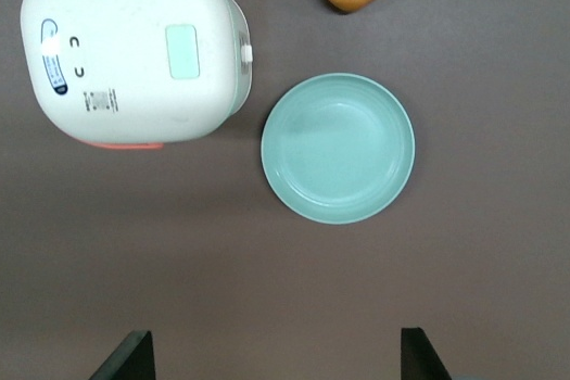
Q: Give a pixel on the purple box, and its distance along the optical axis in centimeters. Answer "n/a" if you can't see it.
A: n/a
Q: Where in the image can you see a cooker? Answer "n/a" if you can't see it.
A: (x=129, y=50)
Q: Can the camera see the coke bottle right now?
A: No.
